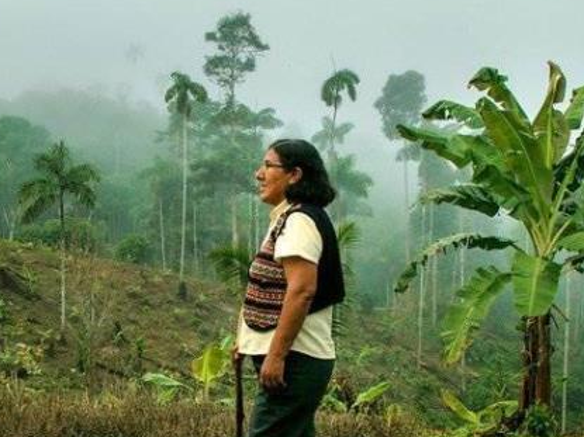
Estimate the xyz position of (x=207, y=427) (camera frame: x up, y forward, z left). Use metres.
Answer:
(-1.64, 4.80, 0.66)

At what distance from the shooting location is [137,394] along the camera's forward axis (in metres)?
7.39

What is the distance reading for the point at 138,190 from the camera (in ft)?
216

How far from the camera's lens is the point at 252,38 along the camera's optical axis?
4367 centimetres

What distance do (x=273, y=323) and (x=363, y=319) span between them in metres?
35.0

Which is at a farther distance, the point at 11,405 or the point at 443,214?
the point at 443,214

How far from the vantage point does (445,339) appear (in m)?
6.75

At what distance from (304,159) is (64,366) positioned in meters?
18.9

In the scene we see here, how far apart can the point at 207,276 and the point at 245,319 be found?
38000 mm

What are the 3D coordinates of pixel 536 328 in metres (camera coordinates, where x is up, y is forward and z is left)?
(-1.26, 7.06, -2.80)

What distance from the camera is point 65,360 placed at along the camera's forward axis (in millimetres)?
20243

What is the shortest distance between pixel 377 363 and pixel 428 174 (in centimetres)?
3291

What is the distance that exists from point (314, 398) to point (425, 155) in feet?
185

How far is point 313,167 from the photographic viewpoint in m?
2.99

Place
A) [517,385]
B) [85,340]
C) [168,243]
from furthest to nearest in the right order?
[168,243], [517,385], [85,340]

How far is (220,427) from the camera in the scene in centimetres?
492

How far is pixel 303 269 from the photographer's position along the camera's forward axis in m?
2.64

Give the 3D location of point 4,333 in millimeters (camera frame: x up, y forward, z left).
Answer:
(-3741, 19985, 9268)

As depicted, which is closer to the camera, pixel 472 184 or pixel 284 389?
pixel 284 389

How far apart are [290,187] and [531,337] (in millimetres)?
5216

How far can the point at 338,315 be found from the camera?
36.6 ft

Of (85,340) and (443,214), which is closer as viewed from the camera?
(85,340)

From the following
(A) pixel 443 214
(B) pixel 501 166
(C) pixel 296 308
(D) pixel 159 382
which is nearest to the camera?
(C) pixel 296 308
